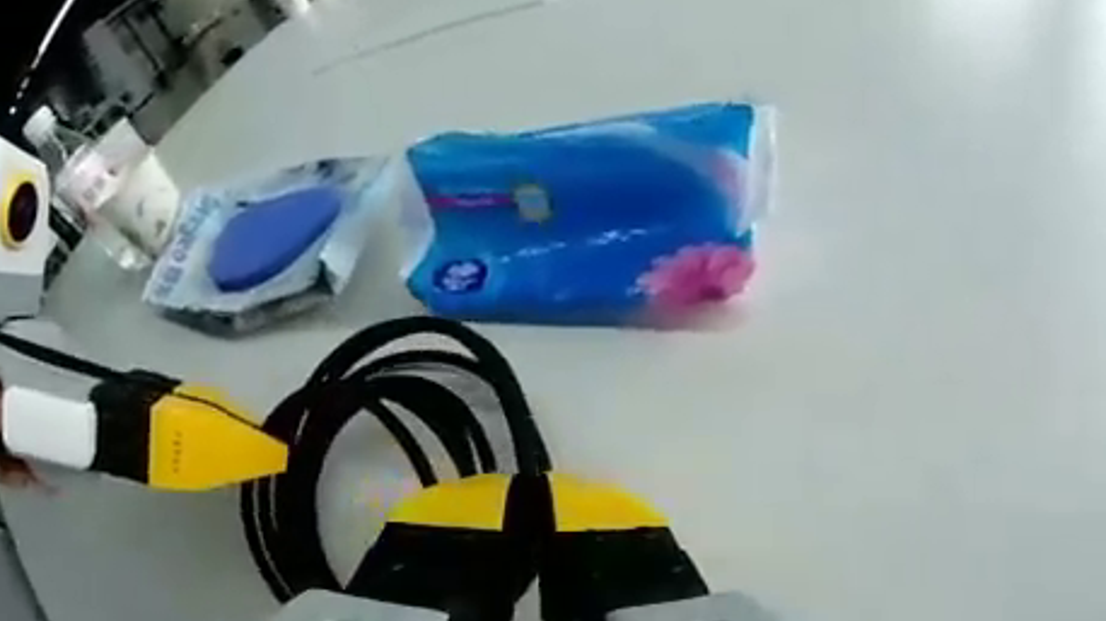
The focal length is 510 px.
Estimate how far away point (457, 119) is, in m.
0.303
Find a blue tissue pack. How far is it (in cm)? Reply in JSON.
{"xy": [592, 223], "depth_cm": 18.5}
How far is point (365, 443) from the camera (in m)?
0.168
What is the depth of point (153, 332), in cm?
28.5
